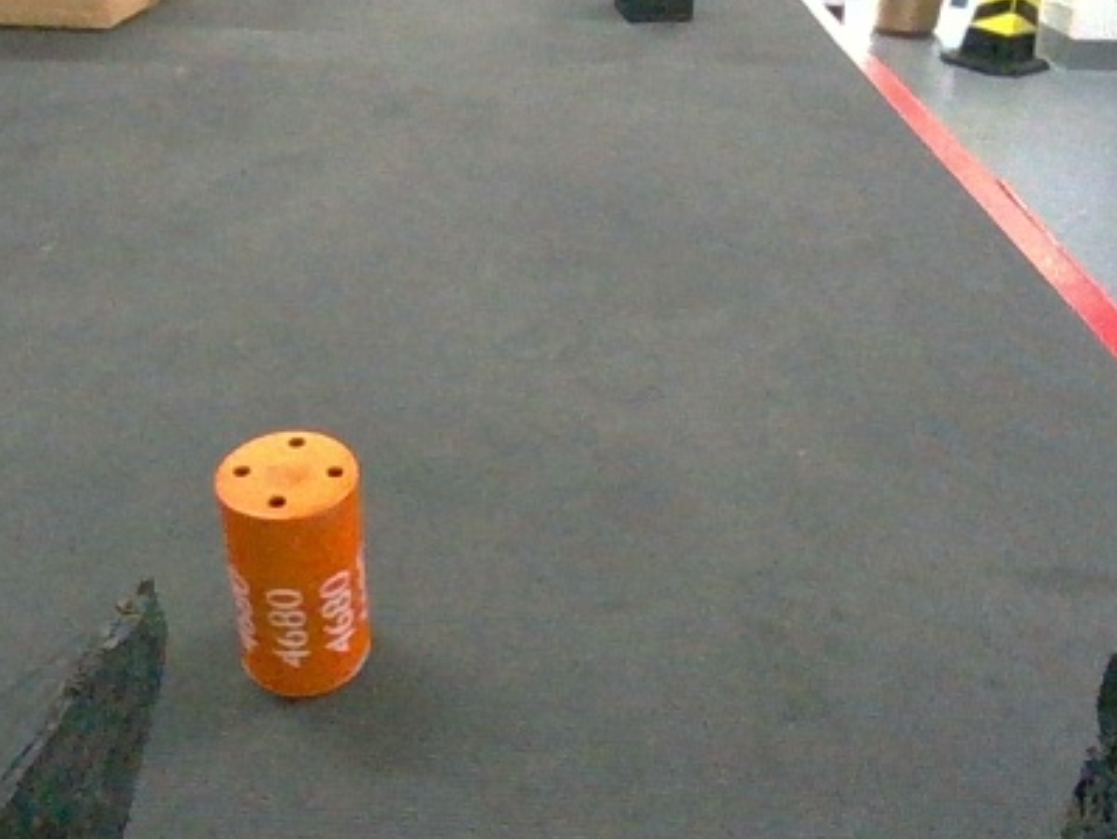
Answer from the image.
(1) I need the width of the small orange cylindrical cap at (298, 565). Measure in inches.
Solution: 1.7 inches
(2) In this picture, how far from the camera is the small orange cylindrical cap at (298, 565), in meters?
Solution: 0.352 meters
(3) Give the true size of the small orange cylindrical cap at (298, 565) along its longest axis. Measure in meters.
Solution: 0.091 meters
